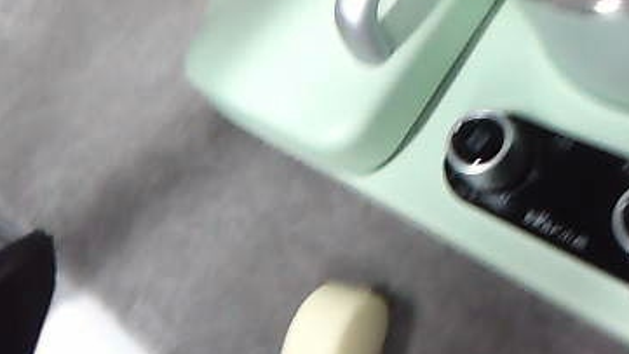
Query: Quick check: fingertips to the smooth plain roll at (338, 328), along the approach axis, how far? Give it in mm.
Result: 205
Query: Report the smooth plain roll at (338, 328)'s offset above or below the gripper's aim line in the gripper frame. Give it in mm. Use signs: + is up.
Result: -185
